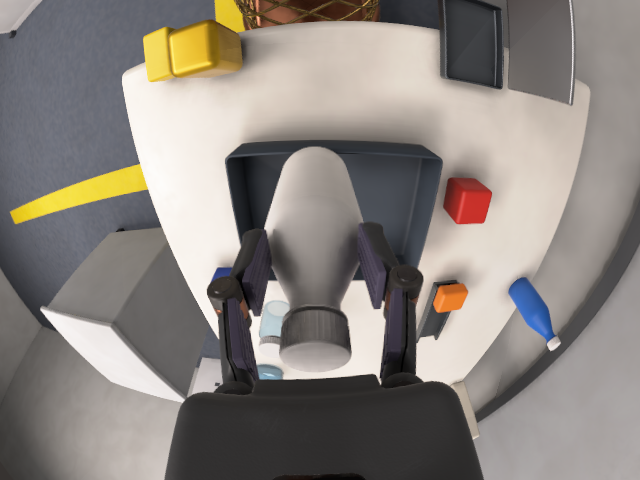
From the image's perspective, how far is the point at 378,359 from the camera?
596 mm

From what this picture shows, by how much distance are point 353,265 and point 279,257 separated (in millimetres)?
42

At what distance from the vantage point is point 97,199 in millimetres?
1306

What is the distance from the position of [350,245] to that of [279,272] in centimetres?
4.2

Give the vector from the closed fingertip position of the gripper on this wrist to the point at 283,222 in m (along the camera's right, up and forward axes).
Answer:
(-0.018, 0.019, 0.008)

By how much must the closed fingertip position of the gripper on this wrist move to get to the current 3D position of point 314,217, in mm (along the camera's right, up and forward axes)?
(0, 21, 4)

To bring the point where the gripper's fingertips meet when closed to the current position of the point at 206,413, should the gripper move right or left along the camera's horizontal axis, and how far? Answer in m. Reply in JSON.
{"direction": "left", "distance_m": 0.023}

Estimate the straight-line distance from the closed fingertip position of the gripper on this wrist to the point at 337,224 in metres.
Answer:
0.022

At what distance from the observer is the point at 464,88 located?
0.247 metres

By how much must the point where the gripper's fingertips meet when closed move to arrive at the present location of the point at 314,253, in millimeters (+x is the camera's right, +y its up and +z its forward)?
(0, 2, -7)

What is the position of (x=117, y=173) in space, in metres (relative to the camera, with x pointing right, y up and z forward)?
(-1.296, 0.426, 1.216)

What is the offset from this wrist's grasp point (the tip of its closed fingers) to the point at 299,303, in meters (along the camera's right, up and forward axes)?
(-0.006, -0.020, -0.022)

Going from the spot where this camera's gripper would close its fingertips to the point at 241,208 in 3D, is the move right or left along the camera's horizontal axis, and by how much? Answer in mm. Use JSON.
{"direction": "left", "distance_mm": 96}

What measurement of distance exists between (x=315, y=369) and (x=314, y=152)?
181mm

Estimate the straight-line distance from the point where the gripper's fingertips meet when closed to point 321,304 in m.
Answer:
0.034

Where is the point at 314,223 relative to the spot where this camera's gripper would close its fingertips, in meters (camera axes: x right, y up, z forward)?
(0.000, 0.018, 0.002)

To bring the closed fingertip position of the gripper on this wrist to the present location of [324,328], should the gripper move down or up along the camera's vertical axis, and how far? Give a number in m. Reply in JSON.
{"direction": "down", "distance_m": 0.027}

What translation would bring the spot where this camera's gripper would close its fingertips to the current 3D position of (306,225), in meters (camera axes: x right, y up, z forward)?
(-0.004, 0.017, 0.002)

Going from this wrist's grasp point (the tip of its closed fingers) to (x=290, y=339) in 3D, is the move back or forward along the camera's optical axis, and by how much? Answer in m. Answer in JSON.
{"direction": "back", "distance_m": 0.039}

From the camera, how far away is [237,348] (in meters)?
0.075
